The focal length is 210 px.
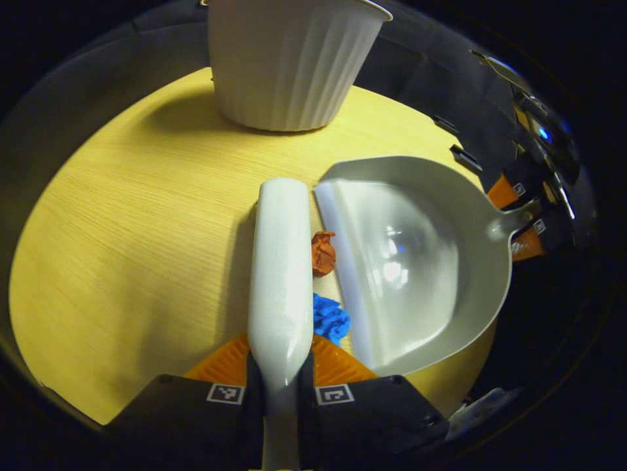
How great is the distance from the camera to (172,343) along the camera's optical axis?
0.11 metres

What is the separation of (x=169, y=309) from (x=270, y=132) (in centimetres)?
22.9

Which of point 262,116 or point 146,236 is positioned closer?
point 146,236

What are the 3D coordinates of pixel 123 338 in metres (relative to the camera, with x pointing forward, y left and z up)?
(0.092, 0.143, -0.094)

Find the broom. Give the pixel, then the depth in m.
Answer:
(281, 261), 0.120 m

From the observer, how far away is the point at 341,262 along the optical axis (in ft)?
0.56

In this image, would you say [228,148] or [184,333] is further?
[228,148]

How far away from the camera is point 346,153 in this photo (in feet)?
0.75

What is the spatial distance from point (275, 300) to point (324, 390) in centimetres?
6.0

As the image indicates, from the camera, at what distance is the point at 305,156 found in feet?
0.69

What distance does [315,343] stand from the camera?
4.63 inches

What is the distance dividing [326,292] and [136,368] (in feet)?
0.58

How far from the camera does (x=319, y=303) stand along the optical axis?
142 mm

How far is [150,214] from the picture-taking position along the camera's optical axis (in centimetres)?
13.8

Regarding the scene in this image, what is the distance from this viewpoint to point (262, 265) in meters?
0.12

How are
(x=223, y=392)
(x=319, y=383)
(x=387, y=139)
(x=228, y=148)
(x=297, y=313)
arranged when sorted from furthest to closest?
(x=387, y=139) → (x=228, y=148) → (x=297, y=313) → (x=319, y=383) → (x=223, y=392)

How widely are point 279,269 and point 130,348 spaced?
0.14 metres

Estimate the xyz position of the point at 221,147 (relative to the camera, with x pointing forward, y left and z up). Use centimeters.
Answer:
(18.7, 9.4, 10.7)
